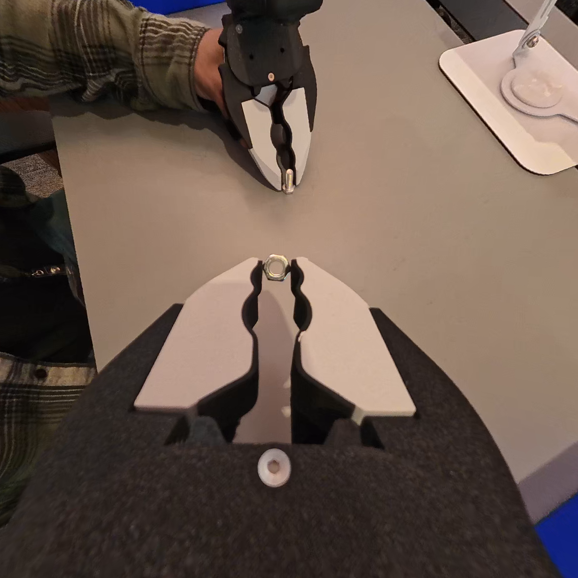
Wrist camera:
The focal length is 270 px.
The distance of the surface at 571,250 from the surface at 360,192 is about 233 mm.
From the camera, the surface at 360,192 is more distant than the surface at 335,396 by 251 mm.
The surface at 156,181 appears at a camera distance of 311 mm.
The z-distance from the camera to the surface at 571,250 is 306 mm.
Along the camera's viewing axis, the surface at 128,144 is 324 mm out.
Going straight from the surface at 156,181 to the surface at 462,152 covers 375 mm.
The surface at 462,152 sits 339 mm from the camera.
